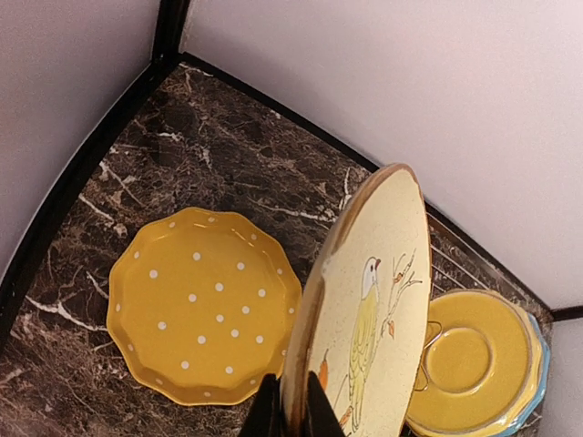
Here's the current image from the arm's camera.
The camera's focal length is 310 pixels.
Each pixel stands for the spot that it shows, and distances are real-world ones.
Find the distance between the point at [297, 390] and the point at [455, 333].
31.0 cm
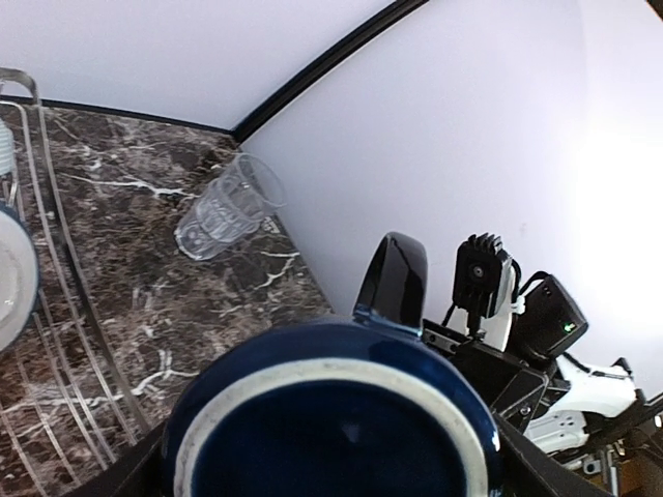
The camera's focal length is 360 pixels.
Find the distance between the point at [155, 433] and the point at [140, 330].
29.6 cm
